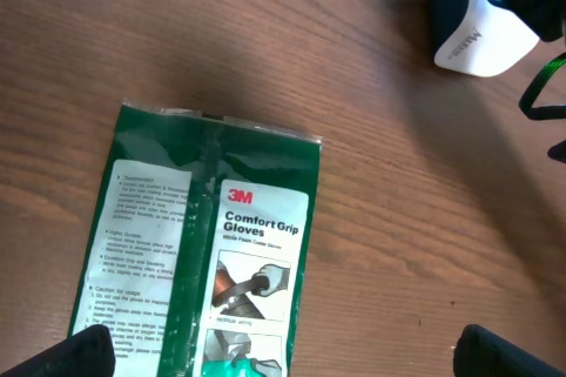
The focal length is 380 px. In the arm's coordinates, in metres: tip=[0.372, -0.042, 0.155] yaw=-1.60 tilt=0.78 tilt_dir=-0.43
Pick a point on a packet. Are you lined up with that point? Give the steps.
Packet: at (193, 276)
Spot straight below the gripper: (190, 322)
Gap right in the image ≈ 0.000 m
Gap up in the image ≈ 0.027 m
Image right, in the arm's axes = (cos(yaw), sin(yaw)) = (cos(-1.60), sin(-1.60)) = (-0.029, -1.000)
Image up, in the arm's axes = (-sin(yaw), cos(yaw)) = (1.000, -0.029)
Move = gap right × image right + gap up × image up = 0.000 × (-0.029, -1.000) + 0.027 × (1.000, -0.029) = (0.027, -0.001) m
Target = tip + move = (0.372, -0.042) + (0.027, -0.001) = (0.399, -0.043) m
Length of the move = √(0.027² + (-0.001)²) = 0.027 m
Lined up (within 0.02 m)? 0.027 ≥ 0.02, so no
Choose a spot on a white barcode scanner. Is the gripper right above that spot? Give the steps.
White barcode scanner: at (483, 39)
Spot straight below the gripper: (190, 322)
Gap right in the image ≈ 0.232 m
Gap up in the image ≈ 0.239 m
Image right, in the arm's axes = (cos(yaw), sin(yaw)) = (cos(-1.60), sin(-1.60)) = (-0.029, -1.000)
Image up, in the arm's axes = (-sin(yaw), cos(yaw)) = (1.000, -0.029)
Move = gap right × image right + gap up × image up = 0.232 × (-0.029, -1.000) + 0.239 × (1.000, -0.029) = (0.232, -0.239) m
Target = tip + move = (0.372, -0.042) + (0.232, -0.239) = (0.604, -0.281) m
Length of the move = √(0.232² + (-0.239)²) = 0.333 m
Lined up (within 0.02 m)? 0.333 ≥ 0.02, so no
